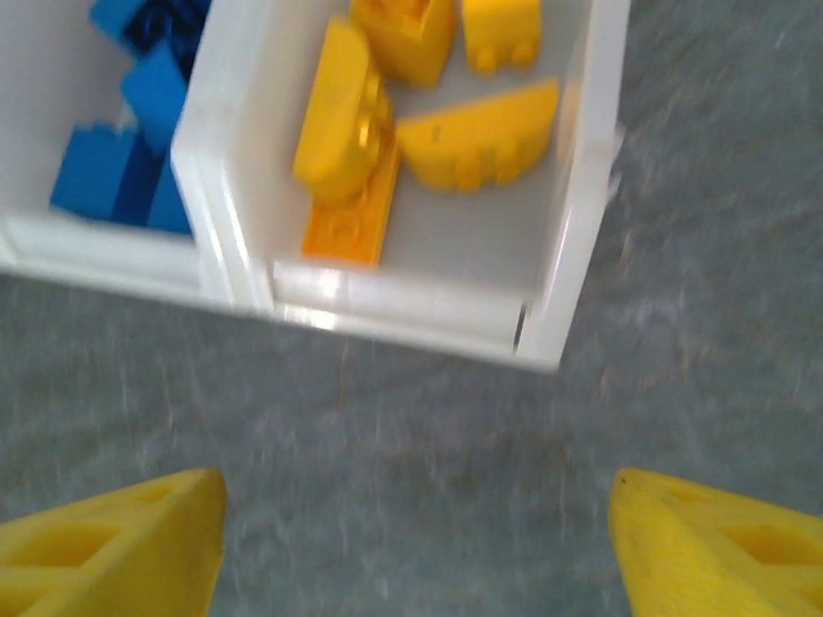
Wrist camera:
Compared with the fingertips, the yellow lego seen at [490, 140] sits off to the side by 1 inch right.
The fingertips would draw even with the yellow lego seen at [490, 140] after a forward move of 5 inches.
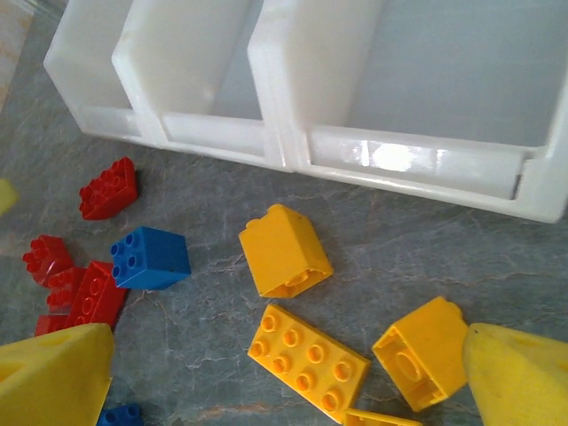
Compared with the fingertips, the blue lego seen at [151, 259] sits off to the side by 4 inches left.
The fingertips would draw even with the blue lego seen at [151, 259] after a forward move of 5 inches.
